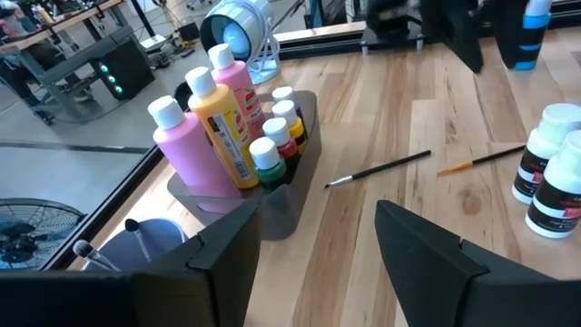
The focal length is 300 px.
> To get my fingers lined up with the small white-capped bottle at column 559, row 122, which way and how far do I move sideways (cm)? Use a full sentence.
Laterally, the small white-capped bottle at column 559, row 122 lies away from the gripper tips by 19.8 centimetres right.
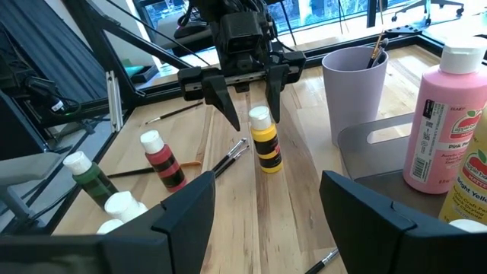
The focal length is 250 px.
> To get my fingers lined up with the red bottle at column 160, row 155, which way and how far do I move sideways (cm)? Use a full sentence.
Laterally, the red bottle at column 160, row 155 lies away from the gripper tips by 13.1 centimetres left.
